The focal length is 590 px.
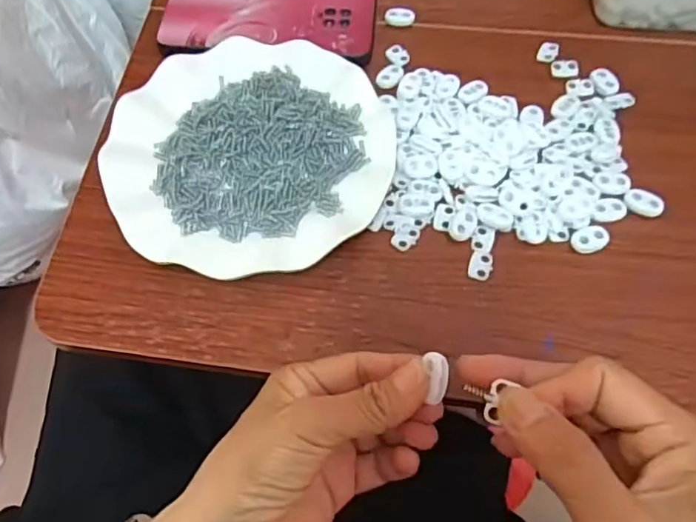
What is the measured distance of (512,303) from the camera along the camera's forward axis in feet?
1.18

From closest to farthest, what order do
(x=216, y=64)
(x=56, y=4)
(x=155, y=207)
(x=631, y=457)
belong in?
(x=631, y=457), (x=155, y=207), (x=216, y=64), (x=56, y=4)

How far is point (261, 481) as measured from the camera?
0.24 metres

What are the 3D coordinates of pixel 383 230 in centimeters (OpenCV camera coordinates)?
(2.1, -1.9, 37.1)

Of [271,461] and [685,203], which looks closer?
[271,461]

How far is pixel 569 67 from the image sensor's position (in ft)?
1.44

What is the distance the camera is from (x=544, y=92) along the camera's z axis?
16.85 inches

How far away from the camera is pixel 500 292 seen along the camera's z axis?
361 millimetres

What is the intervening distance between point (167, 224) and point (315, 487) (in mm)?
174

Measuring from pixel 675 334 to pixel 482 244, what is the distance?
11.3cm

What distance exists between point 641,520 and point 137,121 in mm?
348

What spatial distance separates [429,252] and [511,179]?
0.239ft

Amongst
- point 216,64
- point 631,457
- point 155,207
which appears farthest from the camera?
point 216,64

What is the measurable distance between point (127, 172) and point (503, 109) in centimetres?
25.4

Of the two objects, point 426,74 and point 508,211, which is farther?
point 426,74

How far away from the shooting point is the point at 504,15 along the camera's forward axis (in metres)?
0.47

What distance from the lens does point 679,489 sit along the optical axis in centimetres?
22.4

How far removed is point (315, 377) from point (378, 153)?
159mm

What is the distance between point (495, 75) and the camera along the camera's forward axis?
1.430ft

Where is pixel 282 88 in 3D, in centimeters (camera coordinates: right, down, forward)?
(-4.6, -12.1, 40.3)

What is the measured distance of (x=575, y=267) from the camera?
1.202 ft

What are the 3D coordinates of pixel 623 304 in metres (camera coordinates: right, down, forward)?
(0.156, 0.025, 0.355)

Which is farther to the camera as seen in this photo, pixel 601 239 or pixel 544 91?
pixel 544 91
